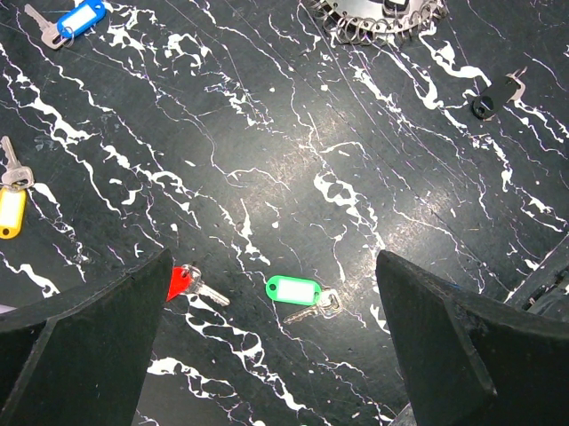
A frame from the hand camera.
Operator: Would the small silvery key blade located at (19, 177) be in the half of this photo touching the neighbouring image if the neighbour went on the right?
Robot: no
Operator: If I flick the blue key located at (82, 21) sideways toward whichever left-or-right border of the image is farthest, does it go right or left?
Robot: right
